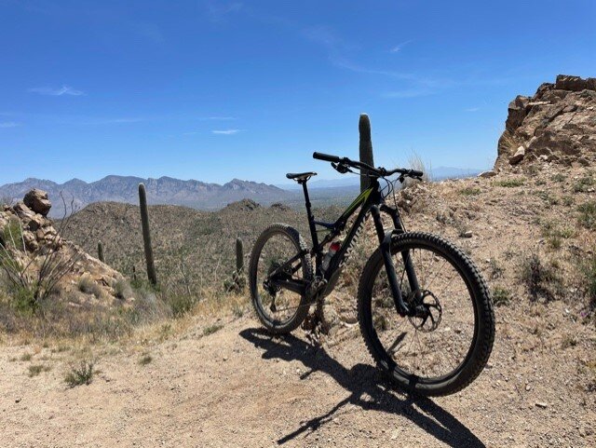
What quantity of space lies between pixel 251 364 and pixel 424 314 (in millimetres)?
1838

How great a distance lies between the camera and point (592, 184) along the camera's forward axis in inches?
253

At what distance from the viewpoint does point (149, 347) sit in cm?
515

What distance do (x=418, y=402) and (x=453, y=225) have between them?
3.25 m

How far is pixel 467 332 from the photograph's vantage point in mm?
3764

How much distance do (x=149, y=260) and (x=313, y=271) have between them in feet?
49.8

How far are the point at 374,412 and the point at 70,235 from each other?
4031 centimetres

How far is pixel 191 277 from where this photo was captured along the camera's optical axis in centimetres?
1914

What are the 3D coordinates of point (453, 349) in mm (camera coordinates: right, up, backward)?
(1281, -1032, -3621)

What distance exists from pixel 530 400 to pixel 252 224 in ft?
133

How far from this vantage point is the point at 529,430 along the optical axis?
9.32 feet

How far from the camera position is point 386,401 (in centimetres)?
324

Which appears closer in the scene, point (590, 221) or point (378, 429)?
point (378, 429)

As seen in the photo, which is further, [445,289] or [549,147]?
[549,147]

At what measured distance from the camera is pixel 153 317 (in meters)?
7.25

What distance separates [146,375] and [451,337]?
9.56 feet

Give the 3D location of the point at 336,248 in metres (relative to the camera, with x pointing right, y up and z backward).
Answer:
(0.35, -0.22, -3.95)

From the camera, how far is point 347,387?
351cm

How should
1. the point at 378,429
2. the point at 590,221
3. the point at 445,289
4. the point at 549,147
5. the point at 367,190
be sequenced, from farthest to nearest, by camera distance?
the point at 549,147
the point at 590,221
the point at 445,289
the point at 367,190
the point at 378,429

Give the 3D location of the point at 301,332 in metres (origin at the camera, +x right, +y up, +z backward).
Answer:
(0.03, -1.14, -4.62)

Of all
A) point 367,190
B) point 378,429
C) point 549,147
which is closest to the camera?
point 378,429

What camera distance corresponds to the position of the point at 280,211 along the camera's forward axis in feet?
159
